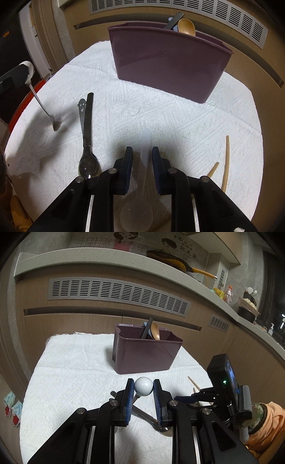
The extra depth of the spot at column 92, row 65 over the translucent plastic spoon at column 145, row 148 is 4 in.
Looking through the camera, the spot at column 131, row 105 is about 7 in away.
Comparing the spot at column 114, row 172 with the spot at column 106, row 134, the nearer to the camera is the spot at column 114, row 172.
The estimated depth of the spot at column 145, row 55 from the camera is 5 in.
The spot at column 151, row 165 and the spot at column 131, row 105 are 4 in apart.
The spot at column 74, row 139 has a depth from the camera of 5 in.
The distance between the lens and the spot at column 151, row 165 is 5 in.
